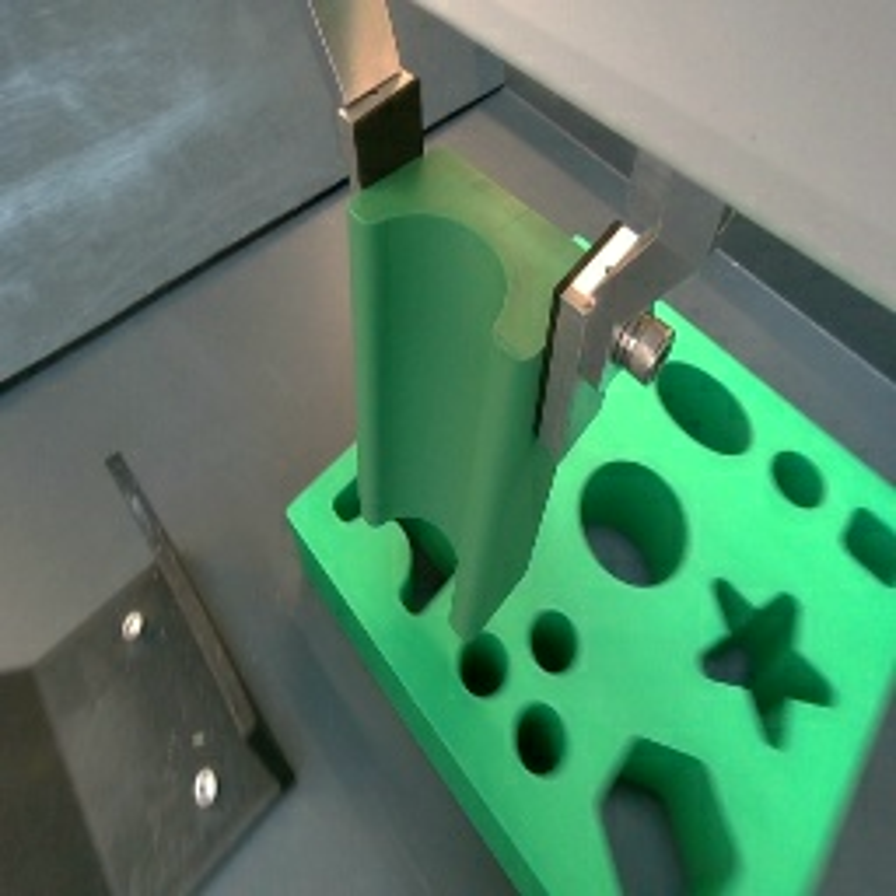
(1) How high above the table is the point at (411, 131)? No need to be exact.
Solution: 20 centimeters
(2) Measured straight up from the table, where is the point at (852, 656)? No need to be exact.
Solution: 5 centimeters
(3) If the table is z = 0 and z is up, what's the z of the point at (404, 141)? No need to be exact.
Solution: 20 centimeters
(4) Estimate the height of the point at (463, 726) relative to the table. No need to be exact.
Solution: 5 centimeters
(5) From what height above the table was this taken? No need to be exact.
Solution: 28 centimeters
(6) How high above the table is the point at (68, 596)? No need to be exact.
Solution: 0 centimeters
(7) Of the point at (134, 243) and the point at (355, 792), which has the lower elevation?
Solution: the point at (355, 792)
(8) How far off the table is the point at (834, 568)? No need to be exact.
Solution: 5 centimeters
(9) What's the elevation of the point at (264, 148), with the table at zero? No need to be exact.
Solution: 3 centimeters
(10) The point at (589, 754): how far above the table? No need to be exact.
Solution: 5 centimeters
